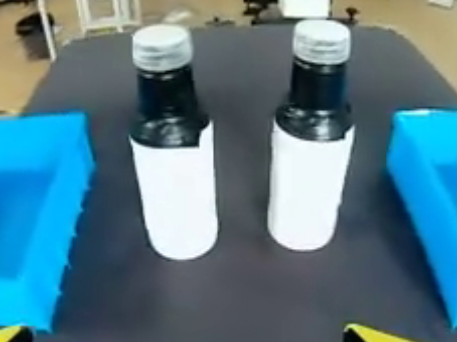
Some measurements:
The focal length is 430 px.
**Question:** Vertically in the image, from the grey cap located at (x=160, y=47) to the bottle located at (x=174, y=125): up or down? Return JSON.
**Answer:** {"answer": "down"}

**Question:** Is the bottle wider than 10 centimetres in width? Return JSON.
**Answer:** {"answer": false}

